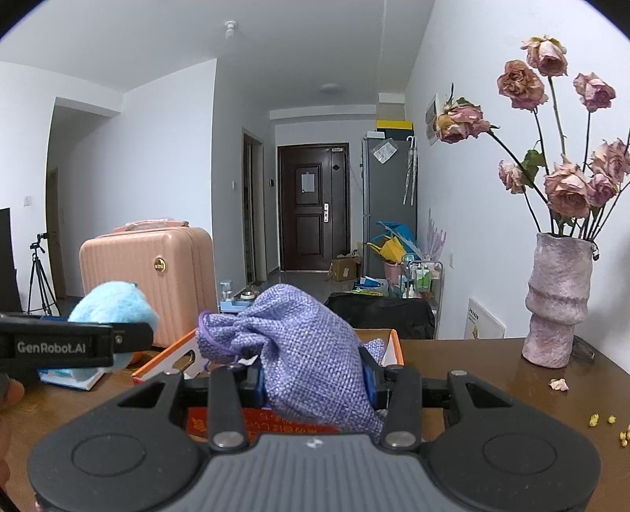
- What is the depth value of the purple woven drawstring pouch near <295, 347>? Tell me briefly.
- 0.10 m from the camera.
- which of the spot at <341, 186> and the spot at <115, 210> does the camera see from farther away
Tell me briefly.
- That's the spot at <341, 186>.
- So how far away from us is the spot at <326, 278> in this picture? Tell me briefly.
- The camera is 4.42 m from the spot at <326, 278>.
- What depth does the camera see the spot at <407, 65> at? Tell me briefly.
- Around 2.24 m.
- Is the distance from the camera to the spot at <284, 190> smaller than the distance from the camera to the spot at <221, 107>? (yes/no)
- No.
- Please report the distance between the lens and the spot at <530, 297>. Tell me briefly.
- Roughly 0.43 m from the viewpoint.
